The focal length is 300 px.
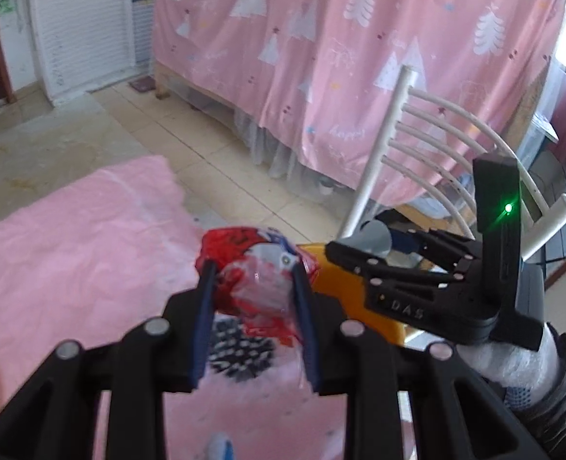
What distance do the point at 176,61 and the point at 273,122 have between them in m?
0.80

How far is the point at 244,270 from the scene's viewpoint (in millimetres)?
110

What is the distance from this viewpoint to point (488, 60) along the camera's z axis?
0.70 meters

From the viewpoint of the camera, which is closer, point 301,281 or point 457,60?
point 301,281

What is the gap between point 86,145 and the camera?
1404mm

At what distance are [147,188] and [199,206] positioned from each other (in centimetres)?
101.8

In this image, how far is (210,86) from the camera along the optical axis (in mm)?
1421

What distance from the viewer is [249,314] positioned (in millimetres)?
106

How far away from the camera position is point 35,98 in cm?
166.1

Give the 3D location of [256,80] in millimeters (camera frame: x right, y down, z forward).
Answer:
(-113, -677, 1236)

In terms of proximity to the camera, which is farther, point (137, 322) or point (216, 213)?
point (216, 213)

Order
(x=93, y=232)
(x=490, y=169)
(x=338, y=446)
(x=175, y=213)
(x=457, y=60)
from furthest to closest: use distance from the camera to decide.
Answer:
(x=457, y=60) > (x=175, y=213) > (x=93, y=232) > (x=338, y=446) > (x=490, y=169)

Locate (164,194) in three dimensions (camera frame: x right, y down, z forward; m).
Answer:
(-0.125, -0.037, 0.296)

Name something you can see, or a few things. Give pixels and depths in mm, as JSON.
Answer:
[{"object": "red wrapper", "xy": [254, 278], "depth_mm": 109}]

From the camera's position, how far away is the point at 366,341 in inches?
2.86

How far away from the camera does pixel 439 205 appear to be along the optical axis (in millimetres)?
1036

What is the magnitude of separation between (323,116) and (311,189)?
359mm

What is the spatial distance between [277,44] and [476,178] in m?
1.23
